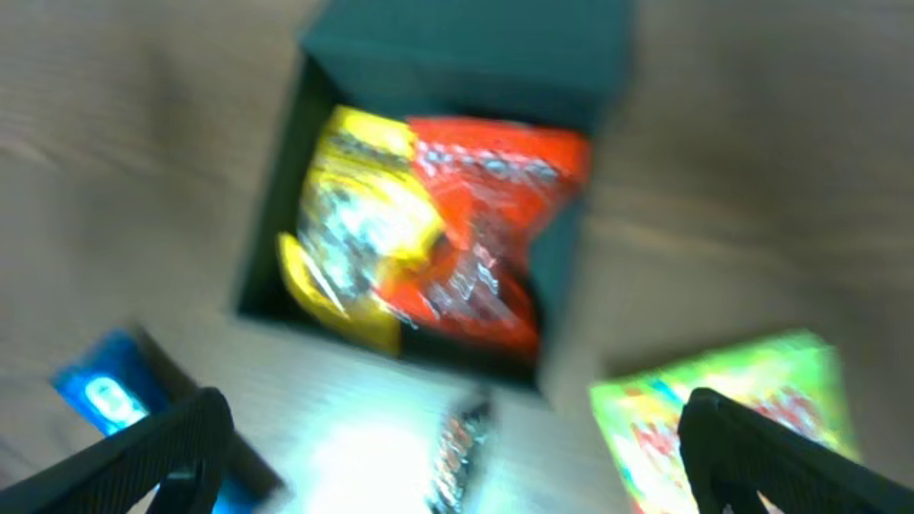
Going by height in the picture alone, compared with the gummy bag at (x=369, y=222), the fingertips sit lower.
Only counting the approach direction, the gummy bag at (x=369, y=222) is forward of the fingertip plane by 22.1 centimeters.
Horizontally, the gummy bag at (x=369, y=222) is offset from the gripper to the left.
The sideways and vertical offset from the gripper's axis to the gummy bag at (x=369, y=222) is 5.8 centimeters to the left and 3.9 centimeters down.
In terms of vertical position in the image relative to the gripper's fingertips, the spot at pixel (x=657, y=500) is further down.
